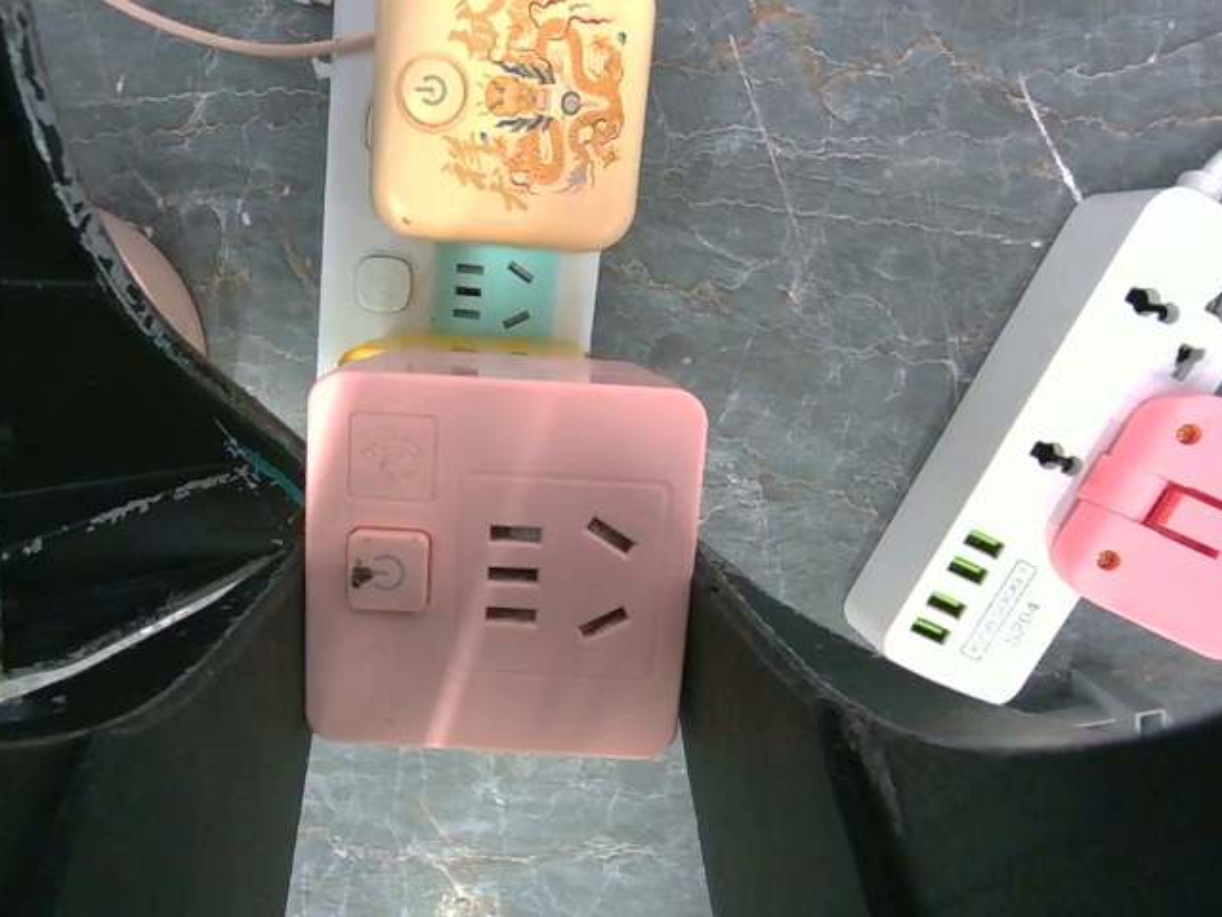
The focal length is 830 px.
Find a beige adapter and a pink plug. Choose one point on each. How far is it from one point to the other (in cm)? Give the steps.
Beige adapter: at (508, 106), depth ≈ 16.7 cm
Pink plug: at (1188, 535), depth ≈ 22.5 cm
Difference across the image ≈ 20.9 cm
Depth difference = 22.5 - 16.7 = 5.8 cm
Straight-line distance = √(difference across the image² + depth difference²) = √(20.9² + 5.8²) = 21.7 cm
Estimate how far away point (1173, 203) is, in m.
0.23
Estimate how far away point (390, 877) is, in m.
0.31
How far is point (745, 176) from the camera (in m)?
0.26
